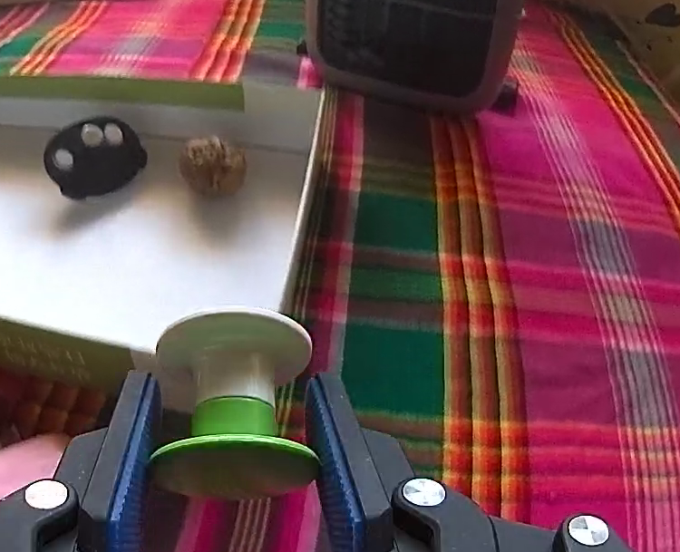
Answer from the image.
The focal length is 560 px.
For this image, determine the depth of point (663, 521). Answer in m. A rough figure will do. 0.16 meters
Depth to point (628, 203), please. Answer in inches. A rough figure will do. 11 inches
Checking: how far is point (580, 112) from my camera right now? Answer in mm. 337 millimeters
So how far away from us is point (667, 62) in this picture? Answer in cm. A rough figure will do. 47 centimeters
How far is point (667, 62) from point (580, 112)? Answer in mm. 246 millimeters
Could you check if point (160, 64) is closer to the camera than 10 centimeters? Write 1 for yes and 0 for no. 0
